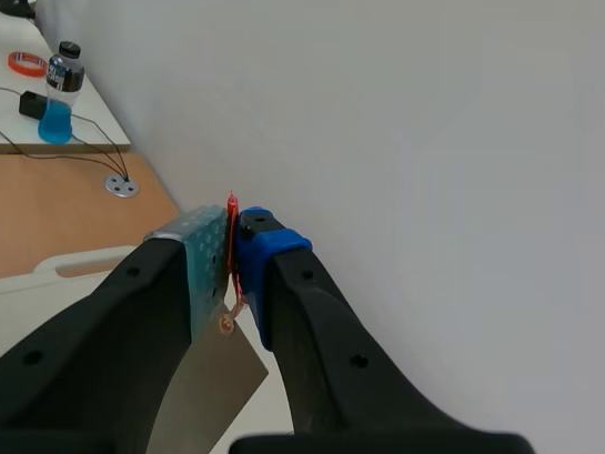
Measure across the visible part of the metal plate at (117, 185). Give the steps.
Real size: about 7.5 cm
Edge pixels: (104, 181), (137, 192)
Size in the image = sqrt((137 - 104)^2 + (192 - 181)^2) = 35 px
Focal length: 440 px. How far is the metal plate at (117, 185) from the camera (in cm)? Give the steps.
Depth = focal length * real size / size in the image = 440 * 7.5 / 35 = 94.3 cm
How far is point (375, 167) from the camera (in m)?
0.631
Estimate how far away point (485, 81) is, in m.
0.510
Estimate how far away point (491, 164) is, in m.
0.519
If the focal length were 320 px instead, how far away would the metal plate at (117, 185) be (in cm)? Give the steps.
Depth = focal length * real size / size in the image = 320 * 7.5 / 35 = 68.6 cm
